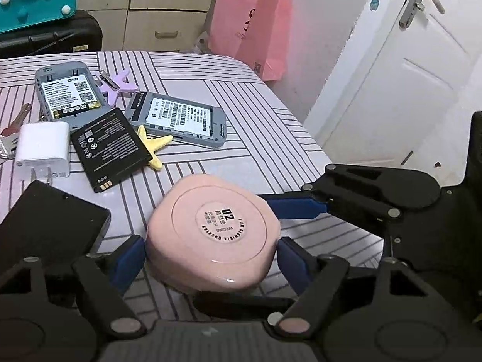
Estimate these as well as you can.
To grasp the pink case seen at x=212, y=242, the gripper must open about 7.0 cm.
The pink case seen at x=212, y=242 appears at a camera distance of 14.9 cm.
